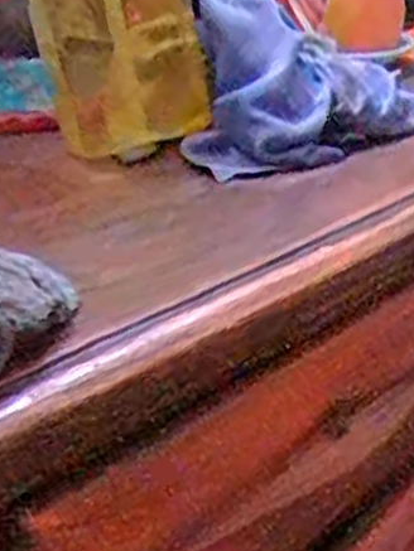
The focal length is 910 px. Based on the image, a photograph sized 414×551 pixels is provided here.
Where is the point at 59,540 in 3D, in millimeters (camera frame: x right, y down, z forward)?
(-54, 97, 338)

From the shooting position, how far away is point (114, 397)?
331 mm

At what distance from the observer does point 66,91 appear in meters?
0.560

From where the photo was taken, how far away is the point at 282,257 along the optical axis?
408mm

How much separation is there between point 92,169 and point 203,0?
0.120m

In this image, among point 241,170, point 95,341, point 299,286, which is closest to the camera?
point 95,341

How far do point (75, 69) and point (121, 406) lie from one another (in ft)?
0.924

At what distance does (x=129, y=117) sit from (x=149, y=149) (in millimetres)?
28

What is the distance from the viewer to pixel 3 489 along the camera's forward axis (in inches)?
12.16

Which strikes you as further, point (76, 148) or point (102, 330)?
point (76, 148)

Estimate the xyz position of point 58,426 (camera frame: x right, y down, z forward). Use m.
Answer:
(-0.050, 0.052, 0.315)

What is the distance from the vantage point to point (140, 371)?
33.8cm

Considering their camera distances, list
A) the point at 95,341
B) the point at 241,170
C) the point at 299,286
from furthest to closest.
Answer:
1. the point at 241,170
2. the point at 299,286
3. the point at 95,341

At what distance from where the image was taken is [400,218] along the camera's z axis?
446mm

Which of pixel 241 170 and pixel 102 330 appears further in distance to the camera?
pixel 241 170

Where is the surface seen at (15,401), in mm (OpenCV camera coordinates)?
(-64, 43, 312)

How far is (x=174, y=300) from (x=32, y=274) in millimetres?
57

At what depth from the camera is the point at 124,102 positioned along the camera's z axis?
1.812 ft

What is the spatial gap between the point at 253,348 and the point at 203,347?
0.034 meters

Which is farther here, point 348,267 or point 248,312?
point 348,267

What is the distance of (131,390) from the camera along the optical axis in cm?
33.7

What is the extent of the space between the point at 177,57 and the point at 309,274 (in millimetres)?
219

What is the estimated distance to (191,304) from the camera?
374 mm
